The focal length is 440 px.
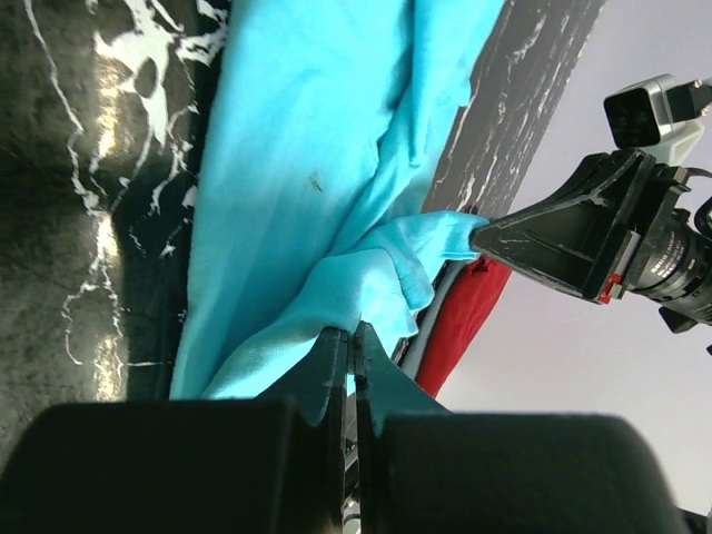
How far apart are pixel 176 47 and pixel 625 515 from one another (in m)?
0.136

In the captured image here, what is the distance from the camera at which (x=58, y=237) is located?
0.378ft

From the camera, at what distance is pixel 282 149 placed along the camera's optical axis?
0.535 ft

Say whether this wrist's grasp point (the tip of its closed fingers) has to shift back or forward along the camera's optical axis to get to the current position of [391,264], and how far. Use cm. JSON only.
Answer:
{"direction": "forward", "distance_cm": 5.3}

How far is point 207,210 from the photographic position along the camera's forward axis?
0.148 m

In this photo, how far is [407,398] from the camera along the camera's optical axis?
0.262 feet

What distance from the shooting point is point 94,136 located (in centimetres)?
11.0

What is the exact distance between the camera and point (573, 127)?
2.063 ft

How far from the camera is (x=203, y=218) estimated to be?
0.486 feet

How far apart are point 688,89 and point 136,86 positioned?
0.324 m

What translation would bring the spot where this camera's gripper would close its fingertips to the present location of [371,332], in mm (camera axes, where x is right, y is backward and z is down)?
(6, 24, -2)

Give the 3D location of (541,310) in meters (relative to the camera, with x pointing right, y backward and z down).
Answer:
(0.306, -0.720, 0.066)

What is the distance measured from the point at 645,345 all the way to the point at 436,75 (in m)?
0.639

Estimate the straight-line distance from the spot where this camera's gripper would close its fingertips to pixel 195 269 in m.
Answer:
0.061

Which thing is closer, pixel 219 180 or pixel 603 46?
pixel 219 180

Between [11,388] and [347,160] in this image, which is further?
[347,160]

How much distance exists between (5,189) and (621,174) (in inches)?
12.01

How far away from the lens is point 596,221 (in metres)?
0.282

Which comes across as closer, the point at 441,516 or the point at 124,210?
the point at 441,516

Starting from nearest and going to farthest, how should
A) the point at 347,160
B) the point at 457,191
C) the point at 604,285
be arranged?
the point at 347,160
the point at 604,285
the point at 457,191

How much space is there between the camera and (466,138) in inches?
13.64

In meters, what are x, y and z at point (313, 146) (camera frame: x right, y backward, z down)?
(-0.018, -0.178, -0.051)

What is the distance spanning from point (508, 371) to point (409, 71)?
0.686 metres

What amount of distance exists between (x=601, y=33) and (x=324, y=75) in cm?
60.3

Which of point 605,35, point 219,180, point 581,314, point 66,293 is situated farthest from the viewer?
point 581,314

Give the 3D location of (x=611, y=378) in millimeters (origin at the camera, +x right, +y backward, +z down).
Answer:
(406, -688, 173)

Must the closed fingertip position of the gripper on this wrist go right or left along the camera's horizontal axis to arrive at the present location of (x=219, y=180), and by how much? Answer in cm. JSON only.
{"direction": "left", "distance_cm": 4.4}
